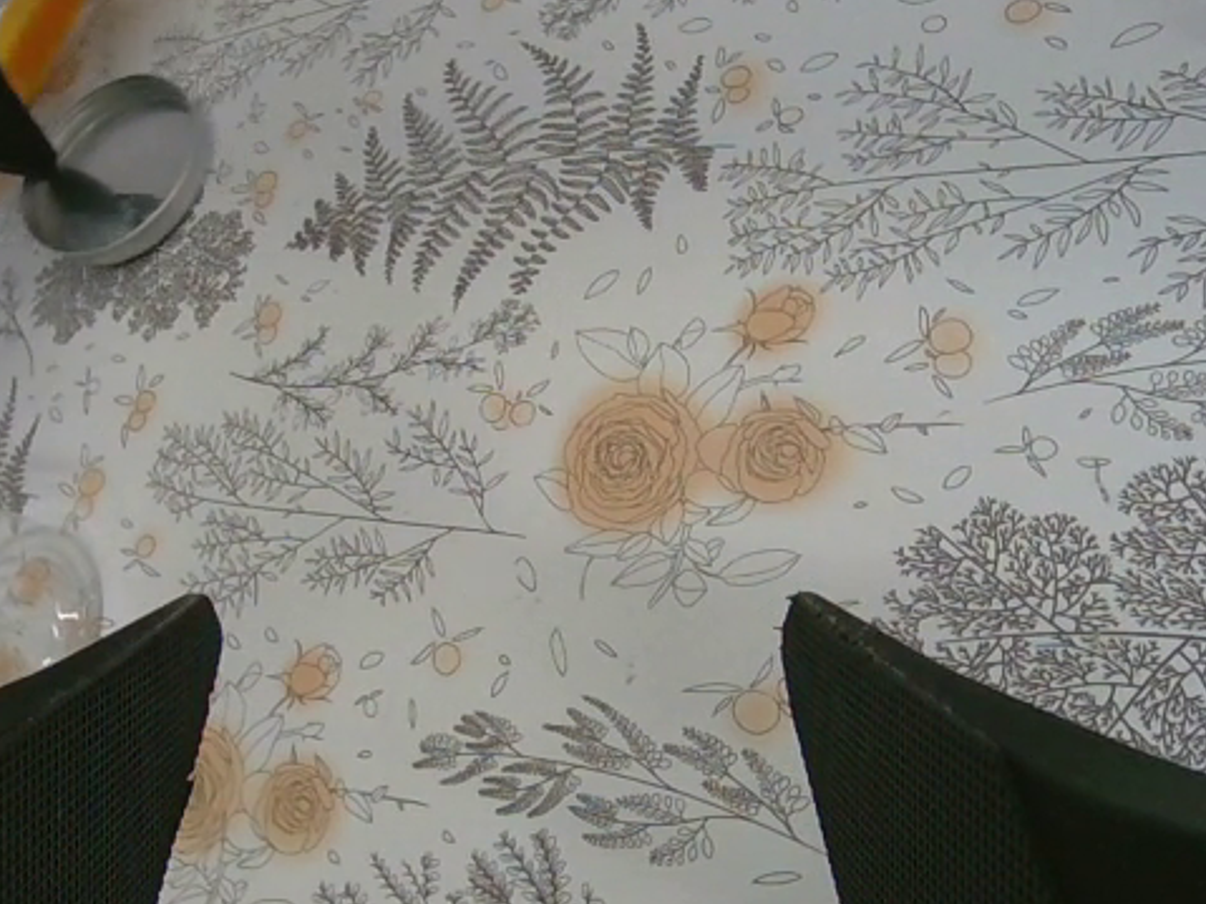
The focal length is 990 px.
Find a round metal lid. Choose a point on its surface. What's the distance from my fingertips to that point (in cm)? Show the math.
Where the fingertips would meet: pixel (498, 614), depth: about 14.9 cm
Round metal lid: pixel (134, 147), depth: about 42.1 cm
Ahead = object depth - fingertip depth = 42.1 - 14.9 = 27.2 cm
Right of the fingertips: about -15.8 cm
Down from the fingertips: about -16.4 cm
Straight-line distance = sqrt(ahead^2 + right^2 + down^2) = sqrt(27.2^2 + (-15.8)^2 + (-16.4)^2) = 35.5 cm
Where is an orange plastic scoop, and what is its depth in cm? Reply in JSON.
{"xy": [39, 21], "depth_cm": 44.9}
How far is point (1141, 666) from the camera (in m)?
0.211
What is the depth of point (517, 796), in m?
0.264
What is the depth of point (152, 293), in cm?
39.1
